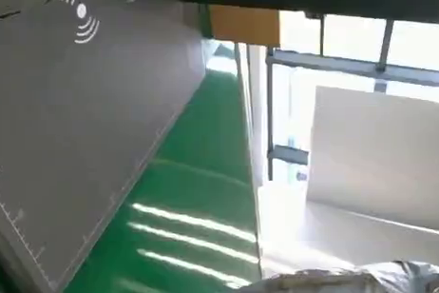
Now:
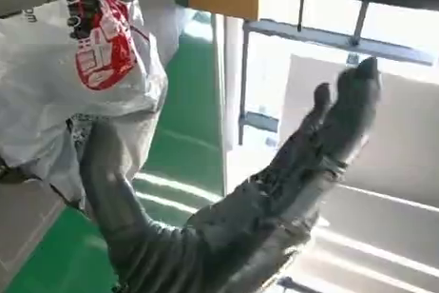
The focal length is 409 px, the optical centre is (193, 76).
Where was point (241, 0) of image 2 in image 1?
[262, 28]
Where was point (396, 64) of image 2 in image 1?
[426, 89]
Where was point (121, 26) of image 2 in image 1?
moved
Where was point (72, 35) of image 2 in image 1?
moved
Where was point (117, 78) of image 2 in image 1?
moved
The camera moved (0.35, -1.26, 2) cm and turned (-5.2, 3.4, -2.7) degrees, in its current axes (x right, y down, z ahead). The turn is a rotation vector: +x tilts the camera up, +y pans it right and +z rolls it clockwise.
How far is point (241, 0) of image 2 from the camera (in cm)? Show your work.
In image 1: (262, 28)
Lens distortion: small
With the camera's turn undone = (262, 28) rotated by (5.2, -3.4, 2.7) degrees = (241, -7)
Parallax in y = -7 - 0 = -7 px, too small to triangulate
Depth ≈ 54.4 cm
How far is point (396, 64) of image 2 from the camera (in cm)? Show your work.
In image 1: (426, 89)
Lens distortion: small
With the camera's turn undone = (426, 89) rotated by (5.2, -3.4, 2.7) degrees = (395, 62)
Parallax in y = 62 - 64 = -2 px, too small to triangulate
Depth ≈ 313.5 cm
